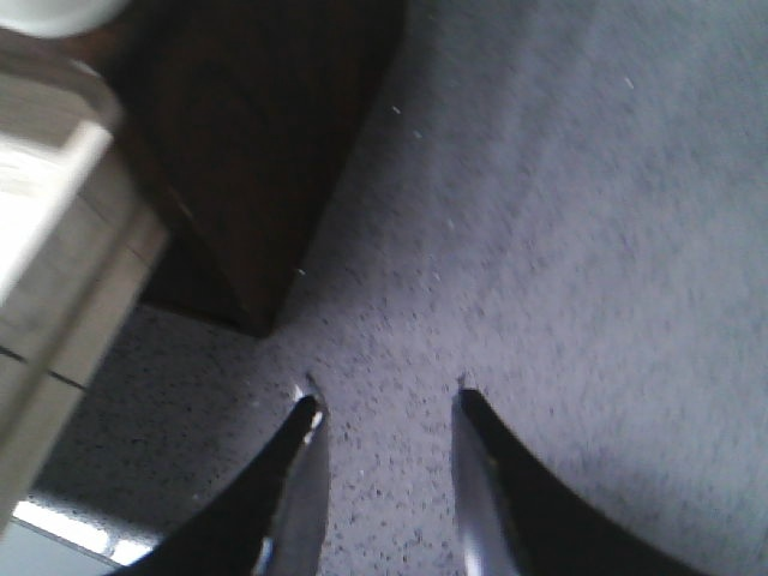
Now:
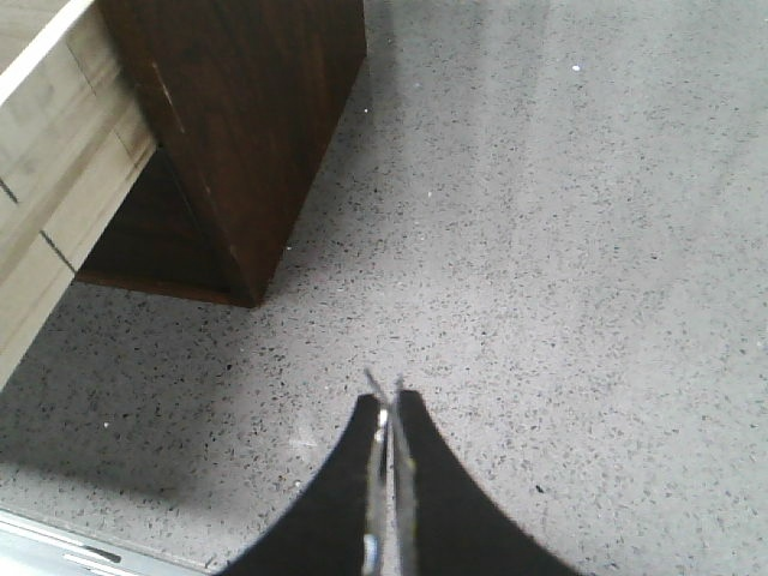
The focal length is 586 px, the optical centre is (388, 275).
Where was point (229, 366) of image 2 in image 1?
[235, 399]
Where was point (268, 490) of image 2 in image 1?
hidden
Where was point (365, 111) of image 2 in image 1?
[395, 110]
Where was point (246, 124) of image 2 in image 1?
[264, 185]
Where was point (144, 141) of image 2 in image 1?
[157, 236]
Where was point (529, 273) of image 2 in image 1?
[541, 331]
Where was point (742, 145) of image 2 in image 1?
out of view
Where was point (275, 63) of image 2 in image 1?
[299, 106]
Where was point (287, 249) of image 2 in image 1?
[299, 272]
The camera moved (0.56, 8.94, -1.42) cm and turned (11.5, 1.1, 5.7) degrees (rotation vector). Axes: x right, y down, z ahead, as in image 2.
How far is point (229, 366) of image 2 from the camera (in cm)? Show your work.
Match in image 1: (235, 399)
Lens distortion: small
Without the rotation = (235, 399) rotated by (-11.5, -1.1, -5.7) degrees = (232, 547)
Shift in y = 547 − 366 = 181 px
Pixels from centre = 547 − 275 = 272 px
Depth = (focal length × move down − pixels from centre × move ahead) / shift = (586 × 8.94 − 272 × (-1.42)) / 181 = (5238.84 − (-386.24)) / 181 = 5625.08 / 181 = 31.1 cm
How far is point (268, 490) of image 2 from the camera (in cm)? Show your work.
Match in image 1: hidden, so can't triangulate
Depth ≈ 27.0 cm
